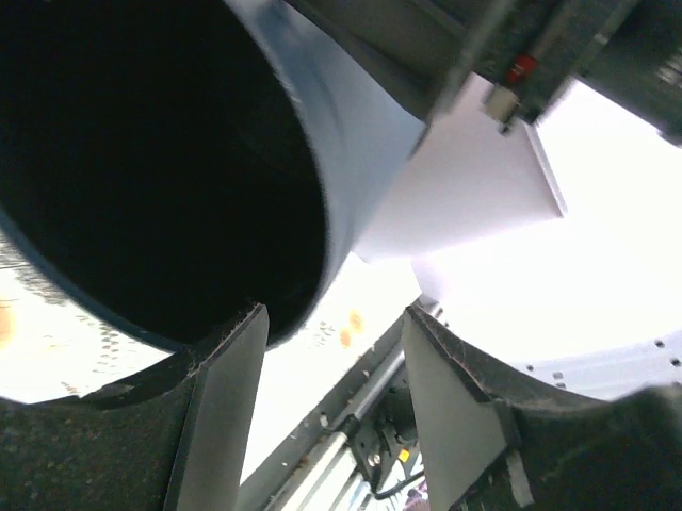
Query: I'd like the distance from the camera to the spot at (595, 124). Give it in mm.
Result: ~588 mm
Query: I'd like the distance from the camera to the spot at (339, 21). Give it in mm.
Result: ~130 mm
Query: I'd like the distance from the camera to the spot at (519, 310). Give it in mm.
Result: ~733 mm
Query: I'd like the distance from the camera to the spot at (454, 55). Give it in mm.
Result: ~110 mm
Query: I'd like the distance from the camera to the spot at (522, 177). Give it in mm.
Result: ~444 mm
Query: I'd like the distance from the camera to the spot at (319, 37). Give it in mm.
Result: ~140 mm
